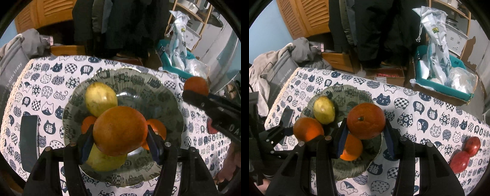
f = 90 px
Operator: How far back from the lens is the point at (375, 99)? Reply in plain English.
Robot: About 10.2 in from the camera.
Operator: Which is farther out, the small orange at (352, 148) or the darker orange at (366, 121)? Reply in plain English.
Robot: the small orange
Operator: If I'm looking through this camera, how far away is the point at (425, 41)? Reply in plain English.
Robot: About 14.8 in.
Operator: Camera distance of the cat-print tablecloth at (422, 105)? Reply in plain English.
Robot: Depth: 8.5 in.
